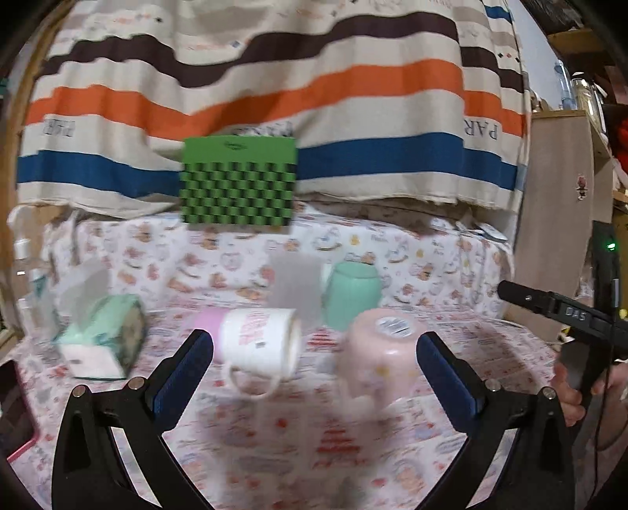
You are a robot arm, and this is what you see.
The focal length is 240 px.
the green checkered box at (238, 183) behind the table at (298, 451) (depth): 16.6 centimetres.
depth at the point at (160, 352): 25.0 centimetres.
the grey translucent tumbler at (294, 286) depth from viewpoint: 34.0 centimetres.
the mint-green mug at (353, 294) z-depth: 34.0 centimetres.
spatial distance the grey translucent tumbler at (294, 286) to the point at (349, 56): 41.0 centimetres.
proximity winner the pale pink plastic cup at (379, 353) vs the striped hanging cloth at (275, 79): The pale pink plastic cup.
